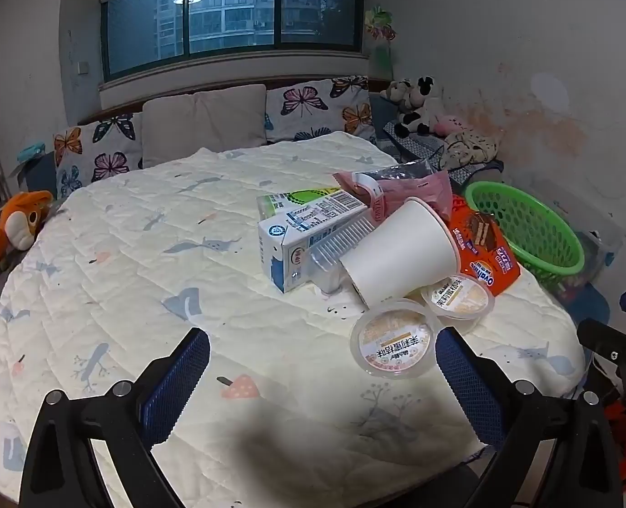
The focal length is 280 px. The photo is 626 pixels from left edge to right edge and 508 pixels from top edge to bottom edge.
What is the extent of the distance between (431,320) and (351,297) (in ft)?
0.283

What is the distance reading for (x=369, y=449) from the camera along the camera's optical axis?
0.154 metres

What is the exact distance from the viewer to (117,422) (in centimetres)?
4.9

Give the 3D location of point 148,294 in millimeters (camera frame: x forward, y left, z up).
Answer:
(268, 181, -44)

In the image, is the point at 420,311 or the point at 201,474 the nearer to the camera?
the point at 201,474

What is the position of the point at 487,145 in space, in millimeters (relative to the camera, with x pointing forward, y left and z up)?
(991, -766, 479)

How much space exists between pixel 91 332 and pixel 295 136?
116.4cm

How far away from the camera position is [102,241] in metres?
0.349

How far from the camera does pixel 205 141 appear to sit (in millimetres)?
1075

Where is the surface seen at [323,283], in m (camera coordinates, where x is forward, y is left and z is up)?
(0.262, -0.010, -0.027)

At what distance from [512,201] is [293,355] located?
1.843 feet

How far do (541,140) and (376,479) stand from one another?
1243 millimetres

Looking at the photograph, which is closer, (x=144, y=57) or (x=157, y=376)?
(x=157, y=376)

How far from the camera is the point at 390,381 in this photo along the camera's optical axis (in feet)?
0.642

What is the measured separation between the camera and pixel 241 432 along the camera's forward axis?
0.163m

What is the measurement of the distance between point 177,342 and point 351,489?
0.610 feet

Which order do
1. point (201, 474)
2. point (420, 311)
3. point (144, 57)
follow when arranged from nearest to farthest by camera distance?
point (201, 474)
point (420, 311)
point (144, 57)

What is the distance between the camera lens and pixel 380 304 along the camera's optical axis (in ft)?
0.691

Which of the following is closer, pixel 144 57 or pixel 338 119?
pixel 338 119

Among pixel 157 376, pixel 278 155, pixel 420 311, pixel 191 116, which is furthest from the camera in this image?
pixel 191 116

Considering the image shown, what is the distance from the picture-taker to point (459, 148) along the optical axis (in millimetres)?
1019

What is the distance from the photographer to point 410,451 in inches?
5.86

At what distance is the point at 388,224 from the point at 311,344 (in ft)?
0.384
